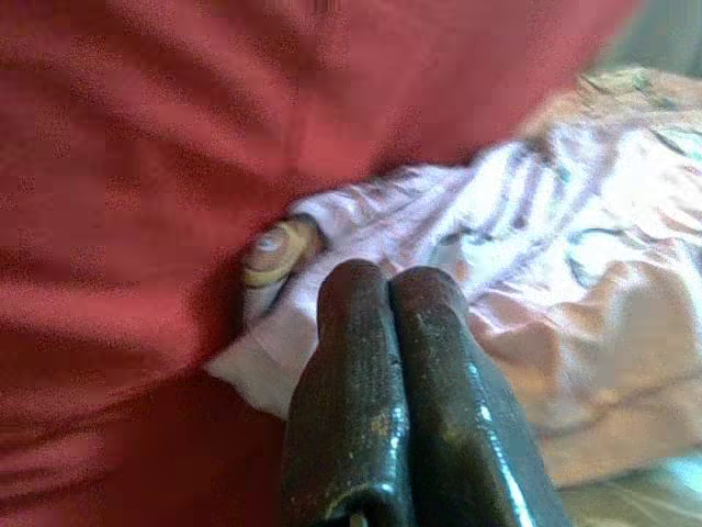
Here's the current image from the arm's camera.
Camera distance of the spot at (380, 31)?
0.275 meters
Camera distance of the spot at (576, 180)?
0.644 meters
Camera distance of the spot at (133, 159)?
0.206 meters
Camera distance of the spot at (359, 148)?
0.387 meters
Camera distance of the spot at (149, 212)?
0.238 meters
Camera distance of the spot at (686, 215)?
0.618 meters
